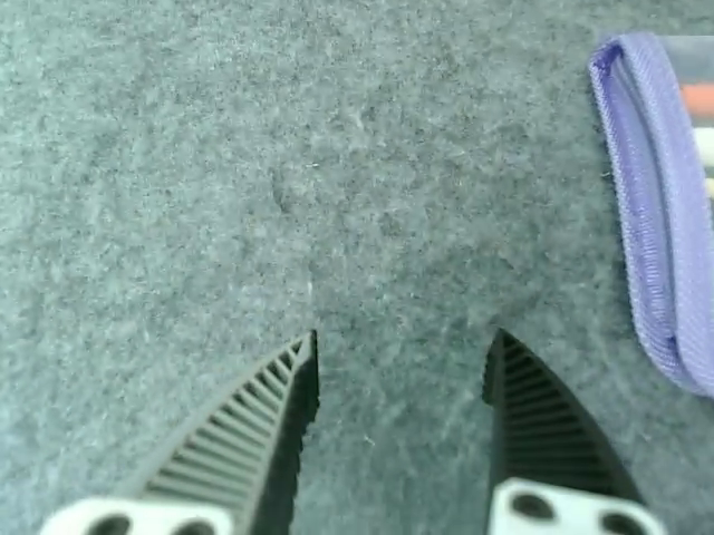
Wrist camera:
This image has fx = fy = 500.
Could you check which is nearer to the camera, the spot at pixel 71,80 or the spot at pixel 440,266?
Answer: The spot at pixel 440,266, by the look of it.
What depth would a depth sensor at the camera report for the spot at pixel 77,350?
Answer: About 16 centimetres from the camera.
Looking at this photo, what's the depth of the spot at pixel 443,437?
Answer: Estimated at 15 centimetres.
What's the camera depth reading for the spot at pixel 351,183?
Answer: It's roughly 18 centimetres from the lens.
